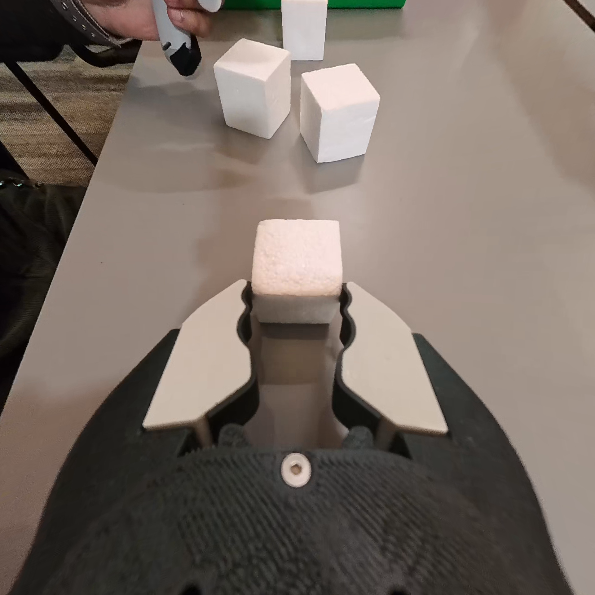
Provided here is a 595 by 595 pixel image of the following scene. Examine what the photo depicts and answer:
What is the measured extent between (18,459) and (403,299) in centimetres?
25.3

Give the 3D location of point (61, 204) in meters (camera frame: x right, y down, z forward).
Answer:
(-0.262, -0.103, 0.277)

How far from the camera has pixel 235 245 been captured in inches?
7.76

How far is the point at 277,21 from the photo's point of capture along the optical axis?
1.099 feet

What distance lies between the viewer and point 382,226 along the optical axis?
205 millimetres

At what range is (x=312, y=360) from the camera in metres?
0.163

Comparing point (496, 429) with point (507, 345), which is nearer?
point (496, 429)

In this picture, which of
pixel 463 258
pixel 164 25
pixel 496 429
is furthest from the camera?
pixel 164 25

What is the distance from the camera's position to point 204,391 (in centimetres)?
7.0

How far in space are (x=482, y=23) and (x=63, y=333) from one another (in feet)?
1.919

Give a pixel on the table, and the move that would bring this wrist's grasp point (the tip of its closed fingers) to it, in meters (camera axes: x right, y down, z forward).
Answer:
(451, 257), offset (0.119, -0.024, 0.048)

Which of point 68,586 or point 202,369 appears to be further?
point 202,369

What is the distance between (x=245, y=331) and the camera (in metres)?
0.103

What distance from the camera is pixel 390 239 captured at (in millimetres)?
200

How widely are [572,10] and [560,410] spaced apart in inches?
21.85

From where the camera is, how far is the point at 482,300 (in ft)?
0.590

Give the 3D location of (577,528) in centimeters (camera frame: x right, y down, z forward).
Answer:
(14.5, 12.0, 12.9)

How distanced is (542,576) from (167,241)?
23.1 centimetres
